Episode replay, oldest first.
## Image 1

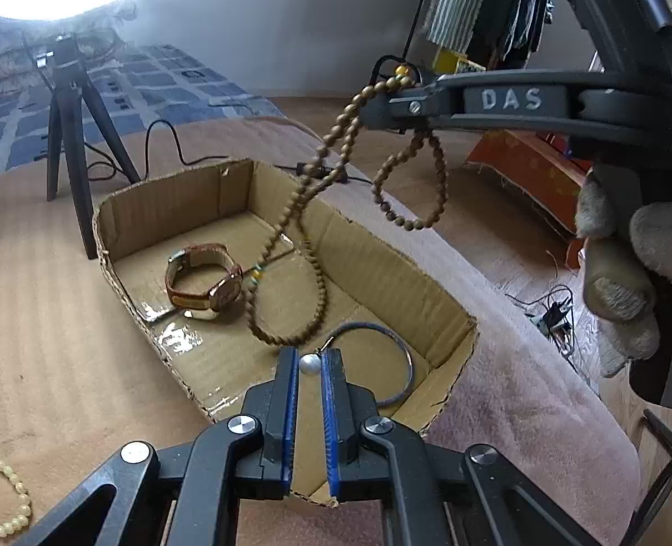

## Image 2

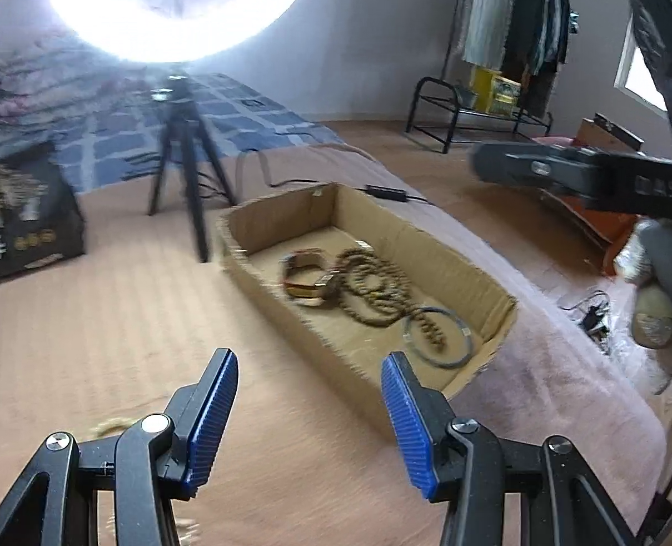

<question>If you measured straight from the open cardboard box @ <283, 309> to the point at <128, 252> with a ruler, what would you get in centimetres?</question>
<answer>about 22.7 cm</answer>
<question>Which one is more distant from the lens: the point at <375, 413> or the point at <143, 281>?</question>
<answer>the point at <143, 281></answer>
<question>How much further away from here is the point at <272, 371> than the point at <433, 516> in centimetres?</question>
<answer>about 7.5 cm</answer>
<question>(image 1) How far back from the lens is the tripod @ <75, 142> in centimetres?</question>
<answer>about 21.4 cm</answer>
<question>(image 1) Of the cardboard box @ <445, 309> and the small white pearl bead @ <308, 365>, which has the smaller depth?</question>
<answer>the small white pearl bead</answer>
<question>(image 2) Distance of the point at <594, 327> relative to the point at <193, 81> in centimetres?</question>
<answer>about 168.5 cm</answer>
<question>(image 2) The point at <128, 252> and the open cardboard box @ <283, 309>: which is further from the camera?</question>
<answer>the point at <128, 252></answer>
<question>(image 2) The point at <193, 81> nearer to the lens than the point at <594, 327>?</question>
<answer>no</answer>
